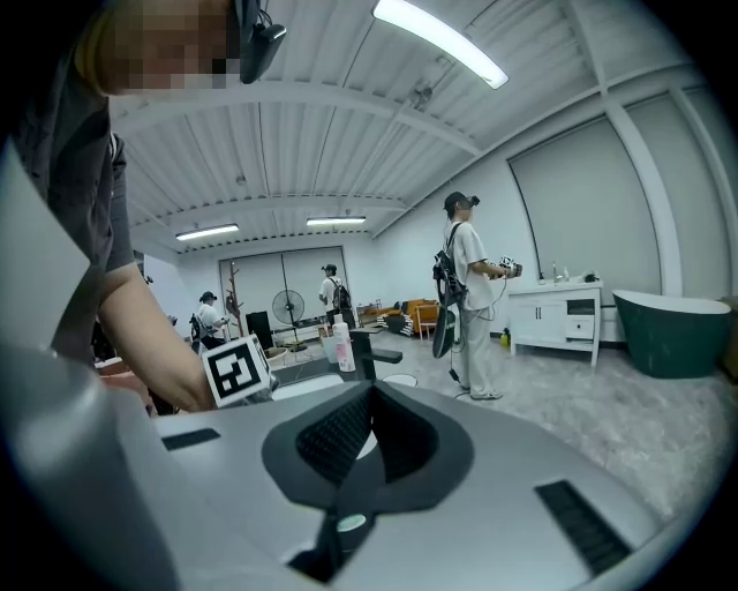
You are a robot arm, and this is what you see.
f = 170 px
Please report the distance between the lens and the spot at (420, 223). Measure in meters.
approximately 3.477 m
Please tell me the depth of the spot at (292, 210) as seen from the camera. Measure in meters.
approximately 3.105 m
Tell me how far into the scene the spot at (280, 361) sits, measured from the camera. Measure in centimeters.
approximately 217.3 cm
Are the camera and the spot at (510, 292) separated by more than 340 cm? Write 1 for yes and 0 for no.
0
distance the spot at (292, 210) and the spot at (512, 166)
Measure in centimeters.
approximately 385.7 cm
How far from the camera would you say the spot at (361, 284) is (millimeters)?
approximately 5133 mm
